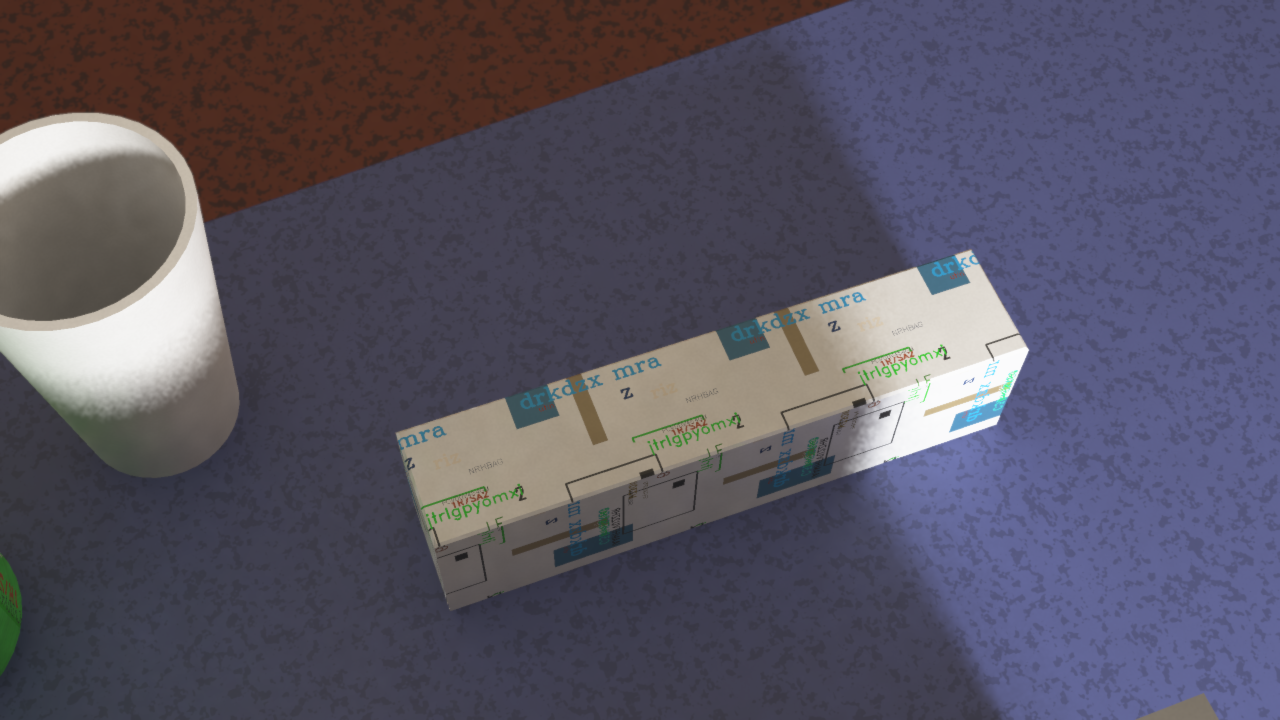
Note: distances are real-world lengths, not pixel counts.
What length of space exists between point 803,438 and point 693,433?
0.111 feet

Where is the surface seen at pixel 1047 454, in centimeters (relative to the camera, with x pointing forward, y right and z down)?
(50.7, 12.8, 3.0)

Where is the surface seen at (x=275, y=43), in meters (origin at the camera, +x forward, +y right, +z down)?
(1.431, -0.322, -0.280)

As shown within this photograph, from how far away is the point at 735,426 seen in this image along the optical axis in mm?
457

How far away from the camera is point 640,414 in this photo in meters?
0.46

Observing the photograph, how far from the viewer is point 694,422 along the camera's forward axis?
45.7 cm

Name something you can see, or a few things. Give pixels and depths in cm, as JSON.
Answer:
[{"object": "box", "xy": [709, 426], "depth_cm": 45.6}]

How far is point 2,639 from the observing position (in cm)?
45.7

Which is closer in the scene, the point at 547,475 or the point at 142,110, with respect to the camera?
the point at 547,475

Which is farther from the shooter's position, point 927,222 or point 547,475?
point 927,222

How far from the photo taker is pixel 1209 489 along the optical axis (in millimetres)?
502

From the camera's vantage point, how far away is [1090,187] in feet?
1.83

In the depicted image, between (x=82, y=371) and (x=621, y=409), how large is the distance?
0.15 meters

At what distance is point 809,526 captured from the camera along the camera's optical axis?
0.49m

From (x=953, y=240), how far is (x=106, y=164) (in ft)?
0.90

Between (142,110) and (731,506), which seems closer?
(731,506)

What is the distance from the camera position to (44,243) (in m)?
0.46

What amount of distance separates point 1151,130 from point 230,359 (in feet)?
1.07
